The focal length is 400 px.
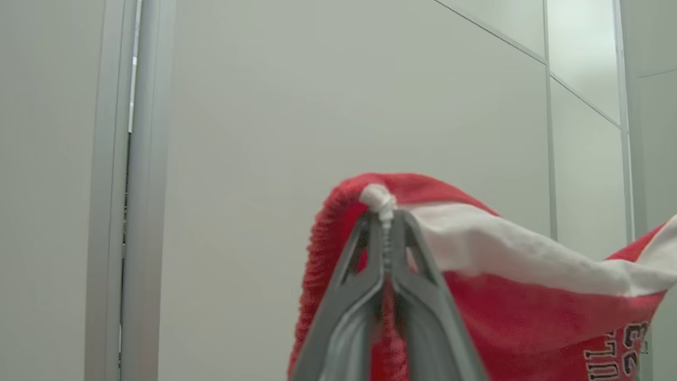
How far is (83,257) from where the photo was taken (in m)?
0.433

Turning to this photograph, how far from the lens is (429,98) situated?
0.731 meters

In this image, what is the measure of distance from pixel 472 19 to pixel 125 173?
690 millimetres

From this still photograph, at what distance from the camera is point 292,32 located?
582 mm

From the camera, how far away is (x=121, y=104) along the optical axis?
461mm

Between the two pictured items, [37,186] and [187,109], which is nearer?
[37,186]

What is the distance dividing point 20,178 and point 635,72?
1.065 meters

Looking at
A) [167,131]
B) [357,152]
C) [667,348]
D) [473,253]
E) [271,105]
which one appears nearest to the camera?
[473,253]

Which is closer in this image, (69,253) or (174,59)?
(69,253)

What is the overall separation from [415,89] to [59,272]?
563 mm

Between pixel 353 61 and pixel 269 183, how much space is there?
0.235 meters

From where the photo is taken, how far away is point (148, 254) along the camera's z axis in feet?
1.550

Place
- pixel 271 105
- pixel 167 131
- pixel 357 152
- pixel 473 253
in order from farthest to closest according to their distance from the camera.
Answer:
pixel 357 152
pixel 271 105
pixel 167 131
pixel 473 253

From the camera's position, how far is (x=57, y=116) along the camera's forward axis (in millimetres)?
424

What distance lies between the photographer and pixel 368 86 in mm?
648

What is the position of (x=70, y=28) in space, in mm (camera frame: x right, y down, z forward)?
(-268, -164, 433)

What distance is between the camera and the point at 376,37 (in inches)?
25.86

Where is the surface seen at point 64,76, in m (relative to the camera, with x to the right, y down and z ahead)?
(-0.270, -0.114, 0.430)

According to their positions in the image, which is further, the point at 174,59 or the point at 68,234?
the point at 174,59

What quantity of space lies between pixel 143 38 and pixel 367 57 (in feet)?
1.044

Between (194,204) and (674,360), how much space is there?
3.070 ft

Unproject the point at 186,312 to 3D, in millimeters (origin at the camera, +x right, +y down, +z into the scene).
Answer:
(-177, 144, 495)

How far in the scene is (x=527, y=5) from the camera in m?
0.913
